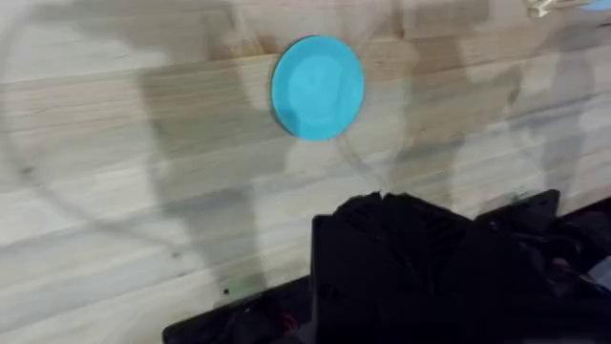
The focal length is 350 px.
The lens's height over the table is thirty-seven centimetres.
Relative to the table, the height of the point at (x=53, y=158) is zero centimetres.
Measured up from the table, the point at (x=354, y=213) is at twenty-six centimetres.
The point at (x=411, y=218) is twenty-eight centimetres above the table.
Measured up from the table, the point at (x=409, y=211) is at twenty-seven centimetres.
